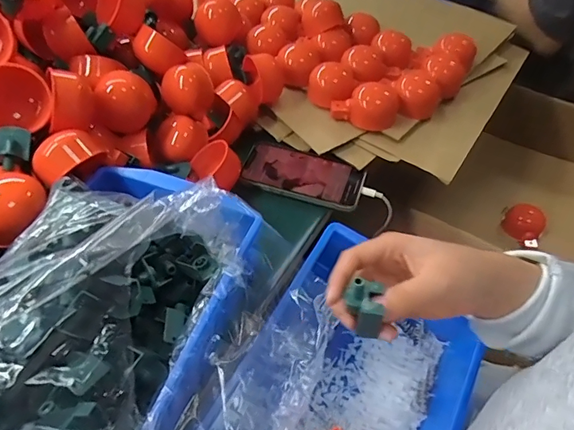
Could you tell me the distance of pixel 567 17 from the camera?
26.73 inches

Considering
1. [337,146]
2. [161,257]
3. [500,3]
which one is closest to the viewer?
[161,257]

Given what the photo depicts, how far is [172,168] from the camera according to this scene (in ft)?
1.633

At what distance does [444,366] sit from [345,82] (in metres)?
0.363

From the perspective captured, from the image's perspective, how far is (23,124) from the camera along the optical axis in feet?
1.380

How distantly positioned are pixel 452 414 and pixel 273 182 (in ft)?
1.007

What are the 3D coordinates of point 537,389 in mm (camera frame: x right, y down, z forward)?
(152, 105, 253)

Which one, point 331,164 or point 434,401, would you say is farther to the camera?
point 331,164

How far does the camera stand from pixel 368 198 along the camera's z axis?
0.501 meters

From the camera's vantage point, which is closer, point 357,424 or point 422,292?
point 422,292

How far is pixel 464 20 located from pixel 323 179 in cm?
47.6

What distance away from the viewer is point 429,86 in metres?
0.537

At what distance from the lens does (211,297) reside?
33.1 cm

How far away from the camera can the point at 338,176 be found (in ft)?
1.683

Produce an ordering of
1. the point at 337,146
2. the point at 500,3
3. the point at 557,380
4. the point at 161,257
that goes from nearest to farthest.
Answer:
1. the point at 557,380
2. the point at 161,257
3. the point at 337,146
4. the point at 500,3

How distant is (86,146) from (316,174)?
9.92 inches

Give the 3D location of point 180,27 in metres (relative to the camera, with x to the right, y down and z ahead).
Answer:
(-0.152, -0.270, 0.612)

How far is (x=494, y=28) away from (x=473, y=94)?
231 mm

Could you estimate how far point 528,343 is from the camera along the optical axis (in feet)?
1.123

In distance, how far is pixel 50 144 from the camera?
402 millimetres

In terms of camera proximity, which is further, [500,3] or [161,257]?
[500,3]

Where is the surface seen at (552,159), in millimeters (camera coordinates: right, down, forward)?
(510, -107, 805)

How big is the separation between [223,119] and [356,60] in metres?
0.199
